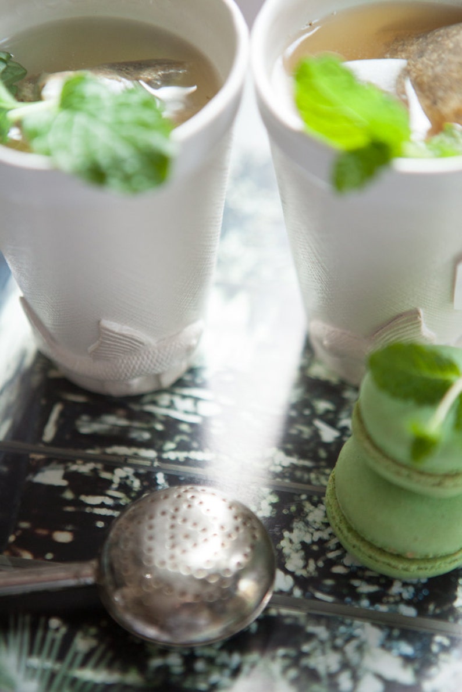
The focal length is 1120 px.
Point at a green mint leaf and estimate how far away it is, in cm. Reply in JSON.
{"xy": [103, 135], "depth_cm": 29.9}
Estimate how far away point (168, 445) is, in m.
0.397
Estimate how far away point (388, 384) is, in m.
0.314
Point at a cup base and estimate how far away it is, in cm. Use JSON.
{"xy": [129, 384], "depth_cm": 40.3}
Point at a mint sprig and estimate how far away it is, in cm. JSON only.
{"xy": [349, 119], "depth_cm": 30.3}
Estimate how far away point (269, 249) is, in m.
0.458
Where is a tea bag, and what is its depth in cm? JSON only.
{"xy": [123, 79], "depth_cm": 36.4}
